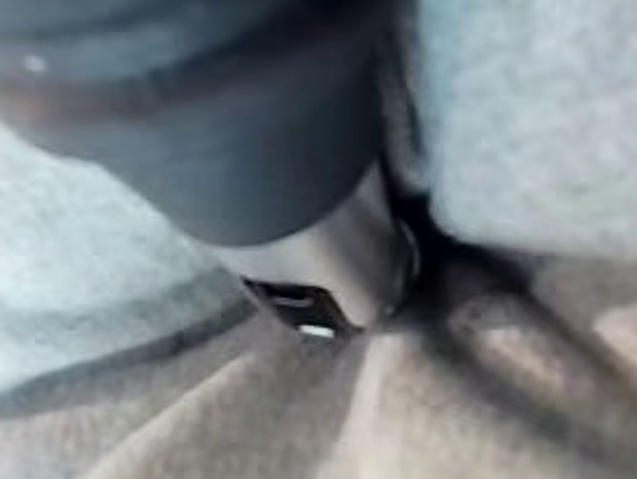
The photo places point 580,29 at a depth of 5.7 cm.
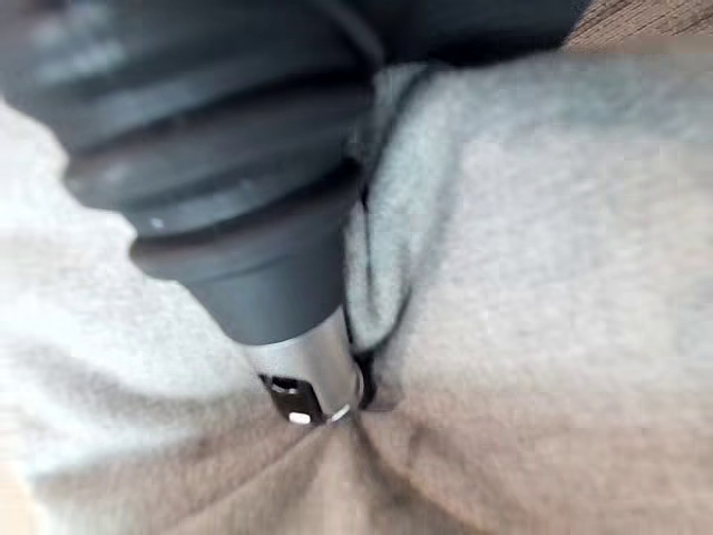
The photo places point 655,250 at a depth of 6.7 cm.
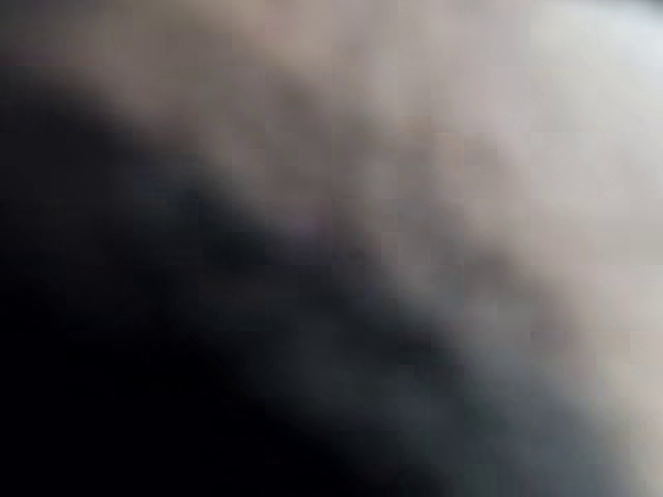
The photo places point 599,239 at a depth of 6.8 cm.
